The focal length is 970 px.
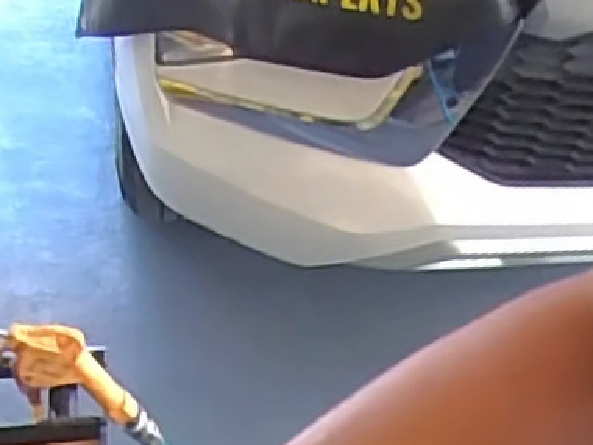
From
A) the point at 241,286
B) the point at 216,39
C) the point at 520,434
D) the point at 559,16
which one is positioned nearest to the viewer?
the point at 520,434

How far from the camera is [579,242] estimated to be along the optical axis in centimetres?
143.1

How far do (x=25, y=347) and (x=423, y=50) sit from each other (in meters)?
0.69

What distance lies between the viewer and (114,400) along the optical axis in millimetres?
756

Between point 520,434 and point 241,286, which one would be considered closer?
point 520,434

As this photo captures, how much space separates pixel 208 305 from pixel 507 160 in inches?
31.28

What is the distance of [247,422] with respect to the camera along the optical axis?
2.03 m

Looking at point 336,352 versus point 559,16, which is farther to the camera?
point 336,352

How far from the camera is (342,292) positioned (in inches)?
75.21

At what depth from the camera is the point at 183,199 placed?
1.45m

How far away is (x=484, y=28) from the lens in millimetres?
1191

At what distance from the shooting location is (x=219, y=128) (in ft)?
4.69

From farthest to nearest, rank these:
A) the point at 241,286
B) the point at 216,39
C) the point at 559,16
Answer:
the point at 241,286 → the point at 216,39 → the point at 559,16

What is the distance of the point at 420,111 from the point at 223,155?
0.30 meters

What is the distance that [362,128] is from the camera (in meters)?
1.33

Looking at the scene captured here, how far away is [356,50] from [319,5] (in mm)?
72

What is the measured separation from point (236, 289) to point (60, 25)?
1.05 meters

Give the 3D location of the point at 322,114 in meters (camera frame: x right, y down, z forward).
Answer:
(0.035, -0.147, 1.322)

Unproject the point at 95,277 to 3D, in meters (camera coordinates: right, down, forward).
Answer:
(-0.402, 0.110, 1.944)

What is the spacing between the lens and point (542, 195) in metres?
1.37

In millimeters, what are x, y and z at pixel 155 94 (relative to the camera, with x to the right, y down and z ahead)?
(-209, -190, 1438)

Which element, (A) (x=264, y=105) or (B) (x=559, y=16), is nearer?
(B) (x=559, y=16)

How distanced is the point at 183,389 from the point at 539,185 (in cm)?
92.9
